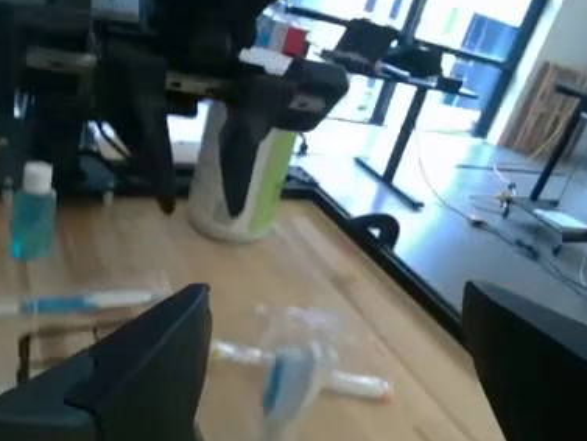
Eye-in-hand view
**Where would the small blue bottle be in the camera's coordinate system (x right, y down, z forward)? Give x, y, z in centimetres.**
[-23.9, -0.8, 45.4]

